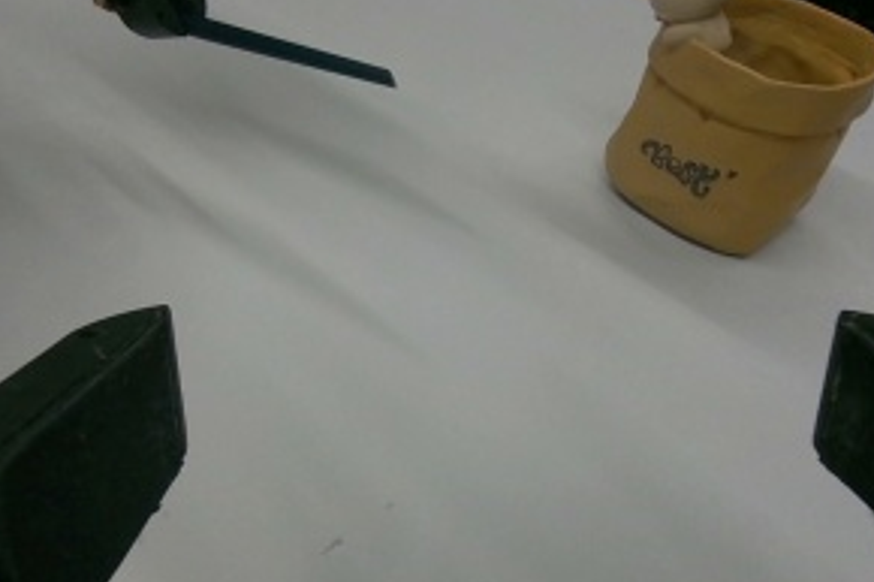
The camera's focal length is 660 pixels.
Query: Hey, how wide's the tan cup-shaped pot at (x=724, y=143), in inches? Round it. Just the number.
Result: 3
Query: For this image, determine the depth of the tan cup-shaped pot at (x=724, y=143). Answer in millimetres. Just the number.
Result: 231
